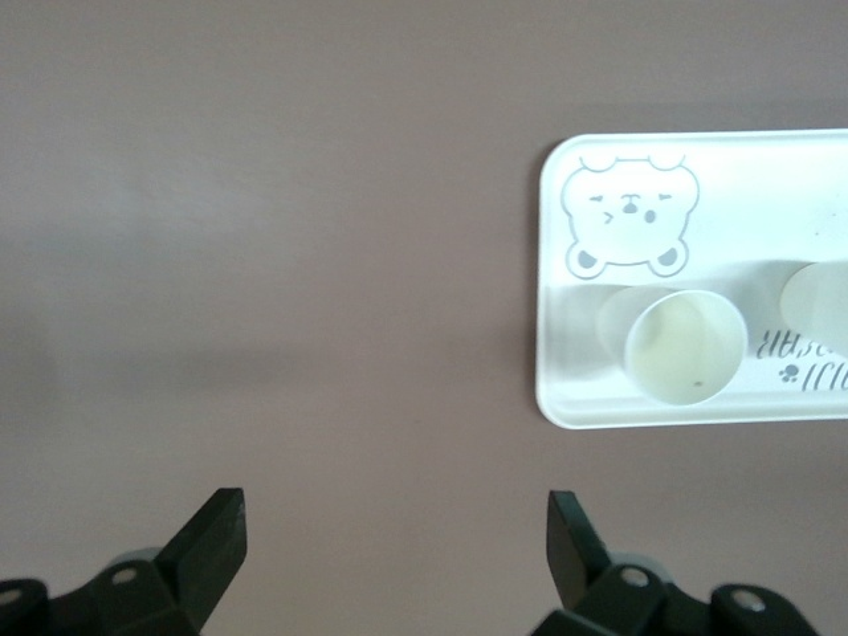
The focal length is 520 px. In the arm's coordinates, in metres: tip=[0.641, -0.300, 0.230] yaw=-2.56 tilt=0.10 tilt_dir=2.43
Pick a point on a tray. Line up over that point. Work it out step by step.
Tray: pixel (734, 211)
Spot straight below the gripper: (406, 347)
Offset right in the image ≈ 0.249 m
Offset up in the image ≈ 0.100 m
Image right, in the arm's axes = (cos(yaw), sin(yaw)) = (cos(-2.56), sin(-2.56)) = (-0.836, -0.549)
Image up, in the arm's axes = (-sin(yaw), cos(yaw)) = (0.549, -0.836)
Move = offset right × image right + offset up × image up = 0.249 × (-0.836, -0.549) + 0.100 × (0.549, -0.836) = (-0.153, -0.220) m
Target = tip + move = (0.641, -0.300) + (-0.153, -0.220) = (0.488, -0.520) m
Length of the move = √((-0.153)² + (-0.220)²) = 0.268 m
Lined up before moving (within 0.02 m)? 0.268 ≥ 0.02, so no
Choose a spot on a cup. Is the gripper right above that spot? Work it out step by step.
Cup: pixel (679, 343)
Spot straight below the gripper: (406, 347)
Offset right in the image ≈ 0.208 m
Offset up in the image ≈ 0.001 m
Image right, in the arm's axes = (cos(yaw), sin(yaw)) = (cos(-2.56), sin(-2.56)) = (-0.836, -0.549)
Image up, in the arm's axes = (-sin(yaw), cos(yaw)) = (0.549, -0.836)
Move = offset right × image right + offset up × image up = 0.208 × (-0.836, -0.549) + 0.001 × (0.549, -0.836) = (-0.173, -0.115) m
Target = tip + move = (0.641, -0.300) + (-0.173, -0.115) = (0.468, -0.415) m
Length of the move = √((-0.173)² + (-0.115)²) = 0.208 m
Lined up (within 0.02 m)? 0.208 ≥ 0.02, so no
